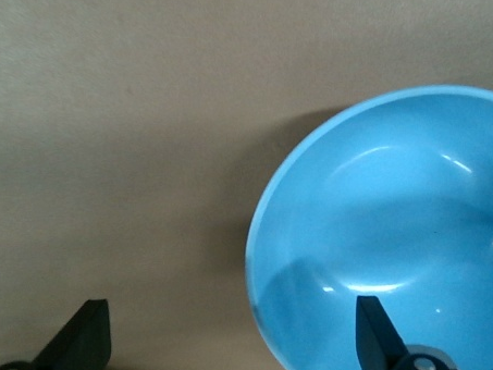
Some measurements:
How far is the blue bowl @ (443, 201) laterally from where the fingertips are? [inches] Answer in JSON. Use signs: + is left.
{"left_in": -3.8}
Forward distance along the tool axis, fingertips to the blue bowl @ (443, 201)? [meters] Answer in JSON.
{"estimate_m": 0.040}
